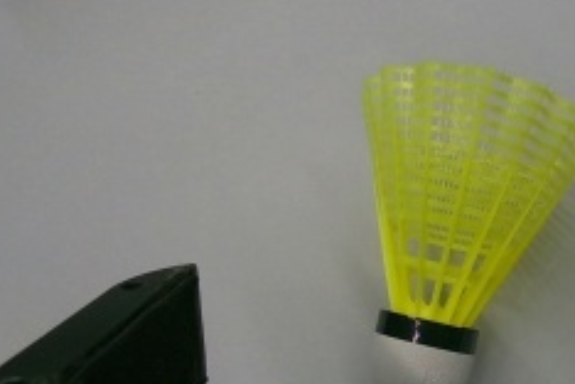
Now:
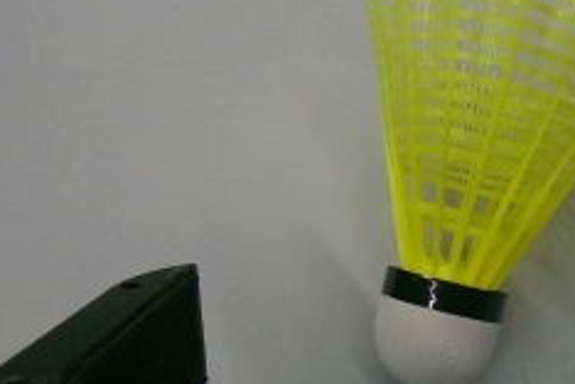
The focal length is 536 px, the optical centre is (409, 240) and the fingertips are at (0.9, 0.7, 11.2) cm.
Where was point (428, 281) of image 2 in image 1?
[412, 320]
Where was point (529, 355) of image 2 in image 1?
out of view
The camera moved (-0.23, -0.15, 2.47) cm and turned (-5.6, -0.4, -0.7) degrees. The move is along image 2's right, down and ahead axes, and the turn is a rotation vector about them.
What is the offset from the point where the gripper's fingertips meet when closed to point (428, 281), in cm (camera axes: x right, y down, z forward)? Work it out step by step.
In image 1: (412, 320)
Lens distortion: small, but there's too little parallax to triangulate reliably
Estimated depth ≈ 10.5 cm
Right of the camera = (x - centre x) × depth / focal length = (428 - 409) × 10.5 / 536 = 0.4 cm
Down from the camera = (y - centre y) × depth / focal length = (281 - 240) × 10.5 / 536 = 0.8 cm
Offset = (right, down, depth) - fingertips = (0.4, 0.8, 10.5) - (0.9, 0.7, 11.2) = (-0.5, 0.1, -0.7) cm
Between the fingers? yes
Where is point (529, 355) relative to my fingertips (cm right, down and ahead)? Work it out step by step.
In image 1: out of view, so can't triangulate
Estimated depth ≈ 12.1 cm
Right of the camera = (x - centre x) × depth / focal length = (529 - 409) × 12.1 / 536 = 2.7 cm
Down from the camera = (y - centre y) × depth / focal length = (355 - 240) × 12.1 / 536 = 2.6 cm
Offset = (right, down, depth) - fingertips = (2.7, 2.6, 12.1) - (0.9, 0.7, 11.2) = (1.8, 1.9, 0.9) cm
Between the fingers? no
